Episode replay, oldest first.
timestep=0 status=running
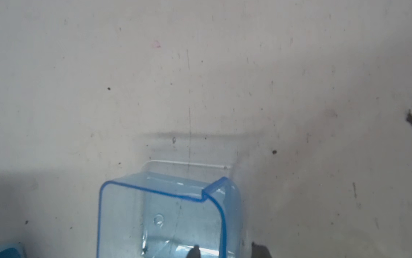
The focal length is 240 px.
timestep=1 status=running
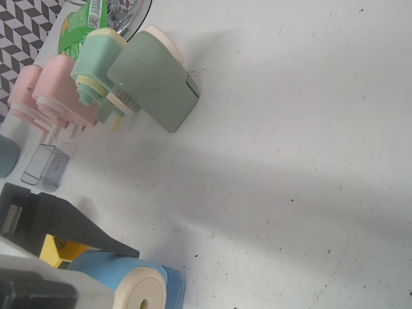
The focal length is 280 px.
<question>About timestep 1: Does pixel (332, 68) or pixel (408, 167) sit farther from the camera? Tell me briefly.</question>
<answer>It's pixel (332, 68).</answer>
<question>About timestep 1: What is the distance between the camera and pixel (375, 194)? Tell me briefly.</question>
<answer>About 8.2 inches.</answer>
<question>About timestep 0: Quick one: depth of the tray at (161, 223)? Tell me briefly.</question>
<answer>4.9 inches or so.</answer>
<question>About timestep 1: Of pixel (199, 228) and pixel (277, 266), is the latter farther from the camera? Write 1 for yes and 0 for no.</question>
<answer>0</answer>
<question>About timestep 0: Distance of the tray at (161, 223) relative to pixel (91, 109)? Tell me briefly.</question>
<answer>Somewhere around 2.7 inches.</answer>
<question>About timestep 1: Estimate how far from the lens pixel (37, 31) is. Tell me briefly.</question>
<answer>It's about 26.9 inches away.</answer>
